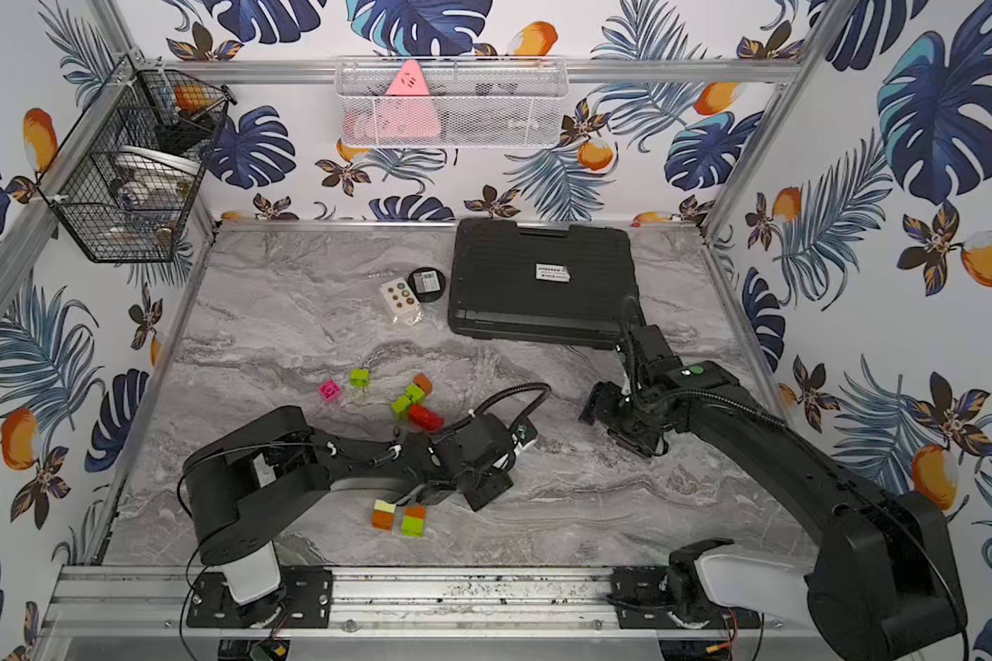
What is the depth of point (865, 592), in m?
0.409
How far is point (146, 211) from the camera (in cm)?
87.1
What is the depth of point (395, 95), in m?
0.915
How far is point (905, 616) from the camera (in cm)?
41.8
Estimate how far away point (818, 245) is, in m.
0.926
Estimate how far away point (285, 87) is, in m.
0.954
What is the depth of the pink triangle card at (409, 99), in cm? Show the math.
Real span ≈ 13.2 cm
Edge pixels: (409, 60), (409, 138)
Apparent span = 138 - 60 = 78 px
Focal length ≈ 530 px
Depth = focal length * real span / apparent span = 530 * 13.2 / 78 = 89.7 cm
